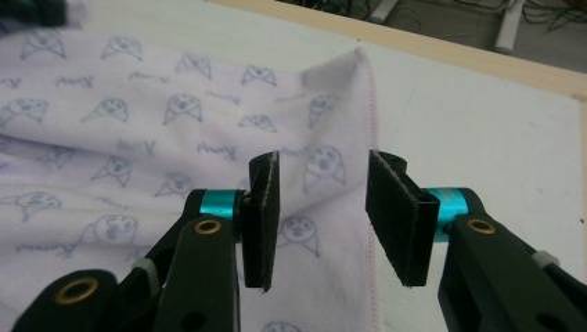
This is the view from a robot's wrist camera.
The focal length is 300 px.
Where along the depth axis is the surface at <457, 270>, counting from the camera? -> ~69 mm
What is the depth value of the surface at <418, 173>? -> ~206 mm
By what amount is the surface at <193, 119> deeper than the surface at <276, 291>? -> ~40 mm
Please report the distance between the lens and the surface at <564, 195>. -> ~194 mm
Compute the depth of the surface at <478, 192> in camera coordinates. -> ~196 mm
